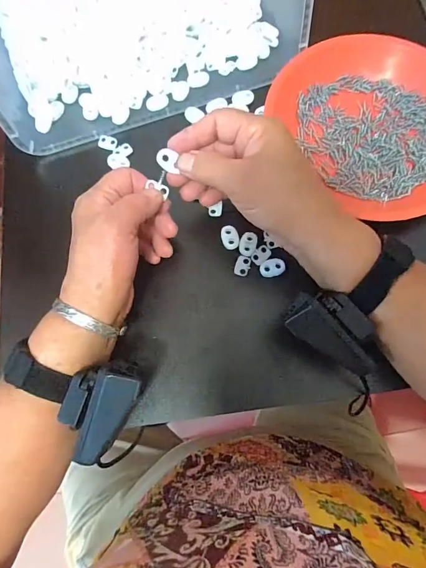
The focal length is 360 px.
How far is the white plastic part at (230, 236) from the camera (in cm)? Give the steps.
Endpoints: (229, 225), (229, 250)
Real span ~ 2.3 cm
Span in the image = 250 - 225 = 25 px
Depth = focal length * real span / span in the image = 360 * 2.3 / 25 = 33.1 cm
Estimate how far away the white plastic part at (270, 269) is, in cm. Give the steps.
Endpoints: (259, 268), (285, 268)
Real span ~ 2.4 cm
Span in the image = 285 - 259 = 26 px
Depth = focal length * real span / span in the image = 360 * 2.4 / 26 = 33.2 cm
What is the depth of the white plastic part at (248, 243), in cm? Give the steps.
Endpoints: (248, 232), (248, 257)
Real span ~ 2.3 cm
Span in the image = 257 - 232 = 25 px
Depth = focal length * real span / span in the image = 360 * 2.3 / 25 = 33.1 cm
